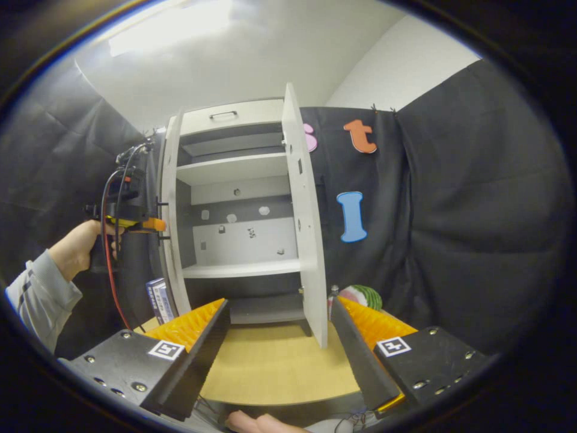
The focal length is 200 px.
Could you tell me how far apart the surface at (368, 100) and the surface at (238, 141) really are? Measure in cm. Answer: 141.5 cm
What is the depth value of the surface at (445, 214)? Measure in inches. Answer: 30.2 in
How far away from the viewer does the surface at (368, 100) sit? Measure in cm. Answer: 138.1 cm
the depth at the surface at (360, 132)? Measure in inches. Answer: 40.7 in
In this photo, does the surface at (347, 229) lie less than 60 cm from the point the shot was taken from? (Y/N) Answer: N
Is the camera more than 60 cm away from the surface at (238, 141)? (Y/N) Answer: Y
